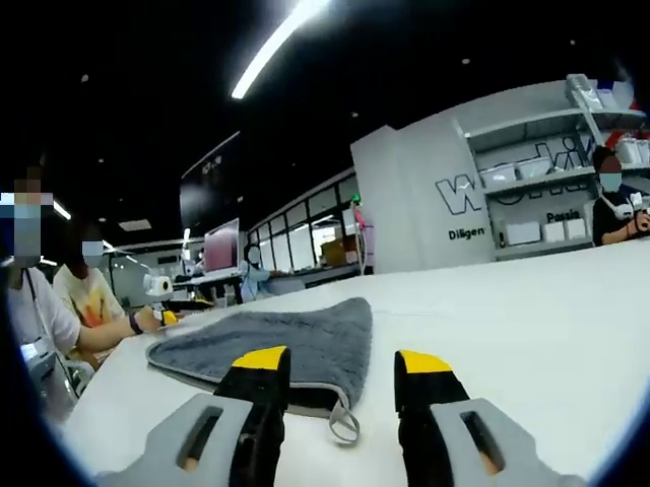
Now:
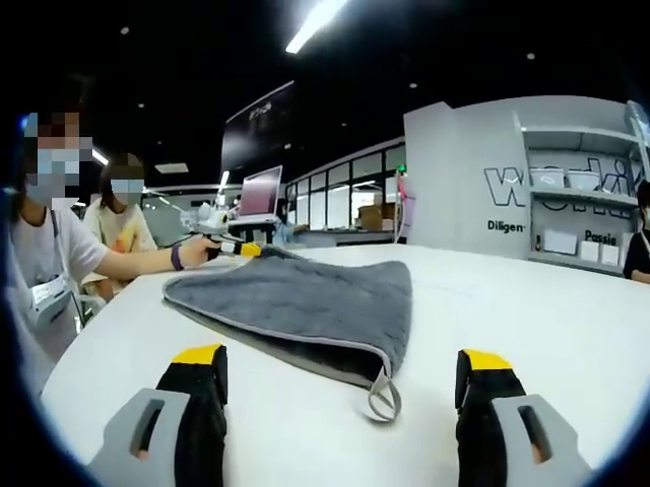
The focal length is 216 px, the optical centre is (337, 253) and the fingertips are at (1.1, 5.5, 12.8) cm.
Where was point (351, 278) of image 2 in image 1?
[313, 322]
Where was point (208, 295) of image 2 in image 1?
[188, 356]
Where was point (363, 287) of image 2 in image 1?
[324, 329]
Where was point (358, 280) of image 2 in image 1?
[319, 323]
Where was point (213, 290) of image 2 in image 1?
[192, 351]
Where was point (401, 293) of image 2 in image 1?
[360, 329]
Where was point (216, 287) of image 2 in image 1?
[194, 348]
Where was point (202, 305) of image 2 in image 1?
[184, 366]
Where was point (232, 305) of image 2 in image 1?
[210, 364]
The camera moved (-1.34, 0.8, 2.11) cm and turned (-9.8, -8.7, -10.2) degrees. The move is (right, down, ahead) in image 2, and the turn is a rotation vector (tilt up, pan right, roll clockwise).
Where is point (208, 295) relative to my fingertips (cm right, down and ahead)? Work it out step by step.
In image 1: (188, 356)
Lens distortion: too large to triangulate
Estimated depth ~ 24.6 cm
Right of the camera ~ -17.2 cm
Down from the camera ~ 5.6 cm
Offset = (right, down, depth) - fingertips = (-17.2, 5.6, 24.6) - (1.1, 5.5, 12.8) = (-18.3, 0.1, 11.8) cm
Between the fingers? no
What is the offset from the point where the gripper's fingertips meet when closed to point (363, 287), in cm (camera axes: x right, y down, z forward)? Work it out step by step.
In image 1: (324, 329)
Lens distortion: too large to triangulate
Estimated depth ~ 29.1 cm
Right of the camera = (x - centre x) * depth / focal length = (363 - 337) * 29.1 / 216 = 3.5 cm
Down from the camera = (y - centre y) * depth / focal length = (287 - 253) * 29.1 / 216 = 4.6 cm
Offset = (right, down, depth) - fingertips = (3.5, 4.6, 29.1) - (1.1, 5.5, 12.8) = (2.4, -0.9, 16.3) cm
Between the fingers? no
